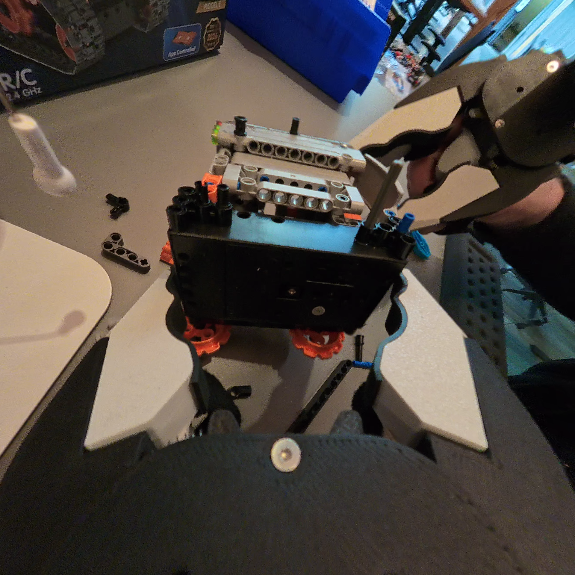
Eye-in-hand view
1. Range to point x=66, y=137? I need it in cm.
18.4 centimeters
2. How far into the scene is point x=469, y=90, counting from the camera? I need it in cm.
16.3 centimeters
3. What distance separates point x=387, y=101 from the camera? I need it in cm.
47.7 centimeters
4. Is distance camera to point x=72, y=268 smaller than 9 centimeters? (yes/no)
No
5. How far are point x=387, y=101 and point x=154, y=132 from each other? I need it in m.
0.468 meters
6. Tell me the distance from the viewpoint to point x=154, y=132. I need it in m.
0.220 meters
